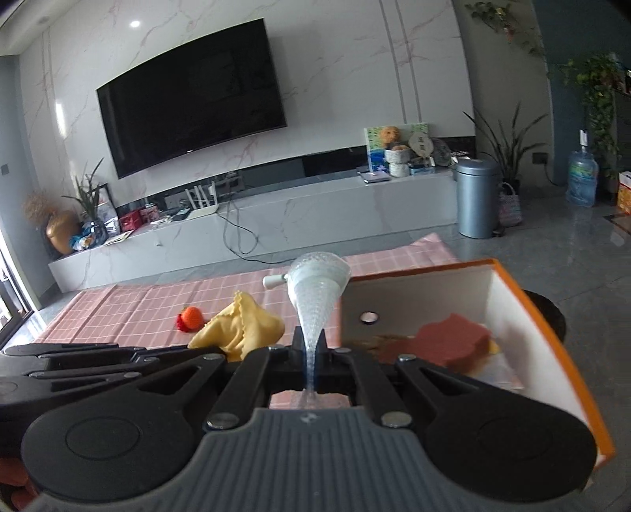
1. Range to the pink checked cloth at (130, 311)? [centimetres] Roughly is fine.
63 cm
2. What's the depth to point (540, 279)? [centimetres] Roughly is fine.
103 cm
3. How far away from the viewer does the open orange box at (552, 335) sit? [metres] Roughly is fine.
0.21 m
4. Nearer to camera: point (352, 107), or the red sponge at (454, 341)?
The red sponge at (454, 341)
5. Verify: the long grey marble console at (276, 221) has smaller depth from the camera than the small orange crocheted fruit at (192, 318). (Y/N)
N
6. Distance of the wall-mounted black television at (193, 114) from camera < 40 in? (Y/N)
N
